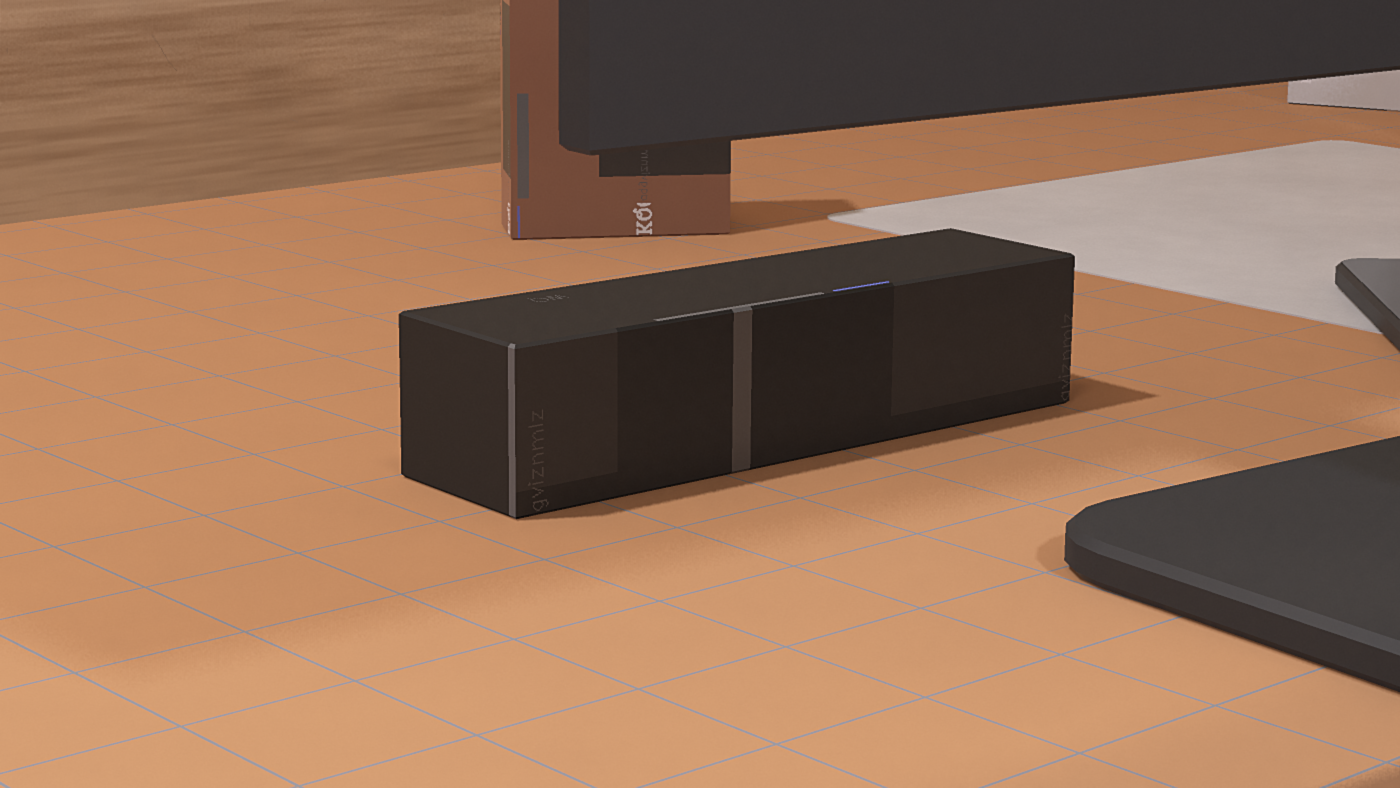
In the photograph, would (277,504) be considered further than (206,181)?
No

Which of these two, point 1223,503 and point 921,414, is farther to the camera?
point 921,414

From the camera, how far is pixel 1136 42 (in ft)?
1.590

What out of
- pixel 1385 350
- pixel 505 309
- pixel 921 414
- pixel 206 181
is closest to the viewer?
pixel 505 309

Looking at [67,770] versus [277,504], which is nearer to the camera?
[67,770]

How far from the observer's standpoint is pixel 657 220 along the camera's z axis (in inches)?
38.71

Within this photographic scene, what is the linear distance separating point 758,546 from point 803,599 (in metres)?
0.039

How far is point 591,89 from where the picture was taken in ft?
1.374

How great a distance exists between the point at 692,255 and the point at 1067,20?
1.585ft

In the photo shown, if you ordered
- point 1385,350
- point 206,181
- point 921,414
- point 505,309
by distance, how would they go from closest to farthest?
point 505,309
point 921,414
point 1385,350
point 206,181

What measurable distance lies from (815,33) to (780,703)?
0.143m

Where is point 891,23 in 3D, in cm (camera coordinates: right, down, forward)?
(3.0, -5.8, 45.1)

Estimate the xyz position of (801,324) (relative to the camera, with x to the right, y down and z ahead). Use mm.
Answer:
(25, -17, 690)

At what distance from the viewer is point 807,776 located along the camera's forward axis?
494 mm

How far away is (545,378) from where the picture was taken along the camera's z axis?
64.3 centimetres

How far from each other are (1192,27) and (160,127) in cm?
78.5

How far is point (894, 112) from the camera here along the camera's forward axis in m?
0.455

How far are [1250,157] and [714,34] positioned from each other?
2.516 ft

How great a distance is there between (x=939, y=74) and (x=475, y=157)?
2.885ft

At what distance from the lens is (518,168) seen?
0.970 metres

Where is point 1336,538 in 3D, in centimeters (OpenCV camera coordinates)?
(13.4, 3.0, 60.3)

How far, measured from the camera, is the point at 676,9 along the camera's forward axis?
1.395 ft

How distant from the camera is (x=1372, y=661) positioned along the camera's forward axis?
541mm
